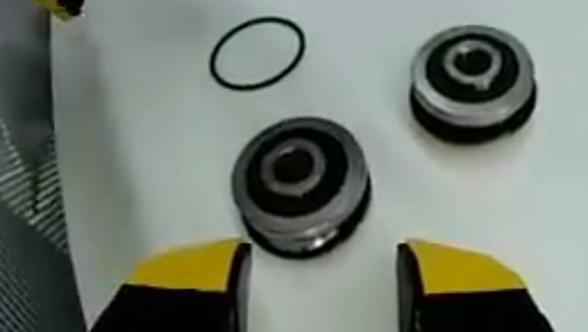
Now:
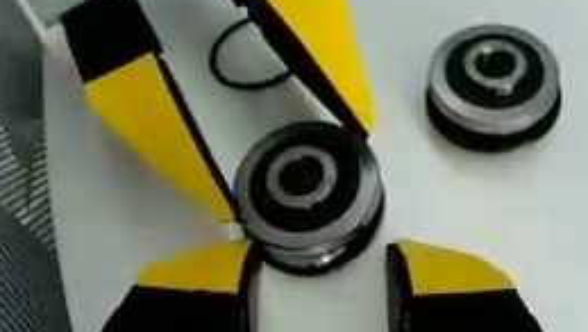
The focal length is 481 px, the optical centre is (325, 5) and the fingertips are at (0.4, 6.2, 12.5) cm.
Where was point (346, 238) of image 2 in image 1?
[335, 222]
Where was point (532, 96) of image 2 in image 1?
[508, 91]
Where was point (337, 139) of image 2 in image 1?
[326, 133]
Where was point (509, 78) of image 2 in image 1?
[486, 75]
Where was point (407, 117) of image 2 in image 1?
[390, 110]
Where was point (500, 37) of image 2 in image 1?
[478, 37]
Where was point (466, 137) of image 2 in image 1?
[446, 130]
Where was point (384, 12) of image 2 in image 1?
[370, 14]
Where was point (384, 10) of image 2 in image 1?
[370, 12]
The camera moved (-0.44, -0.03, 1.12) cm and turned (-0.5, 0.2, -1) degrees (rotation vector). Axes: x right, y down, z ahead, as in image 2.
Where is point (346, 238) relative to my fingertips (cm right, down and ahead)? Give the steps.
In image 1: (335, 222)
Lens distortion: too large to triangulate
Depth by eye ≈ 11.1 cm
Right of the camera ≈ 0.5 cm
Down from the camera ≈ 5.9 cm
Offset = (right, down, depth) − fingertips = (0.5, 5.9, 11.1) − (0.4, 6.2, 12.5) = (0.1, -0.3, -1.4) cm
Is that point where the fingertips would close? yes
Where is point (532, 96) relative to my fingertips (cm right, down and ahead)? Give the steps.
In image 1: (508, 91)
Lens distortion: too large to triangulate
Depth by eye ≈ 13.1 cm
Right of the camera ≈ 6.1 cm
Down from the camera ≈ 2.7 cm
Offset = (right, down, depth) − fingertips = (6.1, 2.7, 13.1) − (0.4, 6.2, 12.5) = (5.7, -3.5, 0.6) cm
Is that point where the fingertips would close? no
